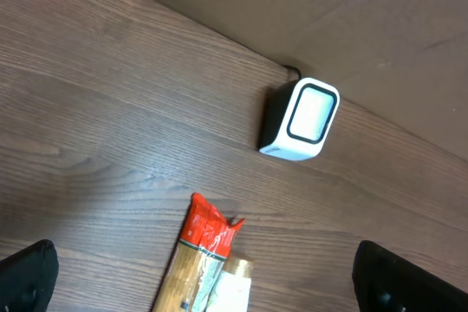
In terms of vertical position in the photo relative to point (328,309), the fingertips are further up.
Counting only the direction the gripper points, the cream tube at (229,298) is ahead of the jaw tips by 20 cm.
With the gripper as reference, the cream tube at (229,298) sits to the right.
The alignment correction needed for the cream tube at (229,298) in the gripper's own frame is 4 cm right and 29 cm down.
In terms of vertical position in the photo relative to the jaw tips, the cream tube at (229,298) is further down.
